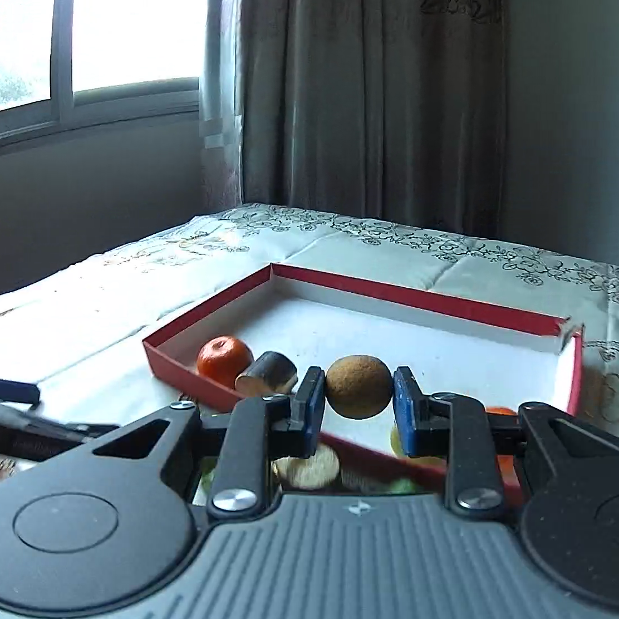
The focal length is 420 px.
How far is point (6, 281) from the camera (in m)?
0.773
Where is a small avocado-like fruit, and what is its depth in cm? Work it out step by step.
Position in the image: (357, 380)
Opposite edges: (359, 355), (359, 418)
Size in the image = 418 - 355 = 63 px
True size ~ 2.0 cm
Distance = focal length * true size / size in the image = 420 * 2.0 / 63 = 13.3 cm
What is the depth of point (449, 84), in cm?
113.1
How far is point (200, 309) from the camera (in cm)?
37.2
